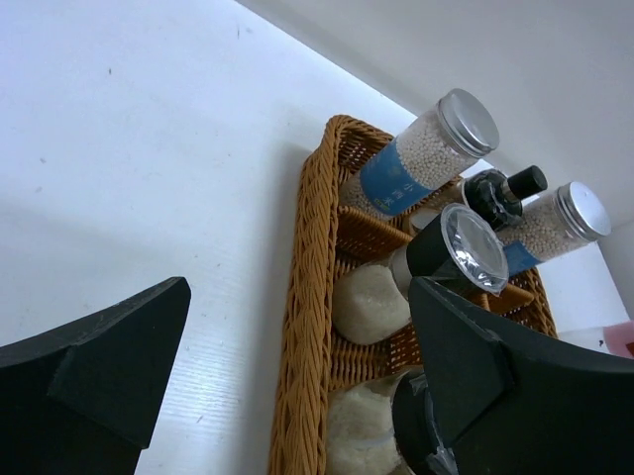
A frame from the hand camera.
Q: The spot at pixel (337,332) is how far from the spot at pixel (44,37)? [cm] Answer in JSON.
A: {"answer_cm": 34.2}
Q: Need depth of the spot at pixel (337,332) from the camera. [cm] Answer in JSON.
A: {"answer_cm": 32.3}
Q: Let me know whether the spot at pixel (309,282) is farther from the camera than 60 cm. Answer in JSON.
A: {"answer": false}
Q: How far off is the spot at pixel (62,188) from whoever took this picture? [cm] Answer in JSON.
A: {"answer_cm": 26.4}
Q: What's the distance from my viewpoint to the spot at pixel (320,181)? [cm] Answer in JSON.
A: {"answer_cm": 32.5}
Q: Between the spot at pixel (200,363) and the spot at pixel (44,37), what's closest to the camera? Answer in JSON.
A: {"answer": "spot at pixel (200,363)"}
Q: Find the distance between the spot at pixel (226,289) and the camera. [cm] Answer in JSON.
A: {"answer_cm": 29.5}
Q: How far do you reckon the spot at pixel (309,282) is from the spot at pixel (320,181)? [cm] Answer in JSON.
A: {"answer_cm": 9.1}
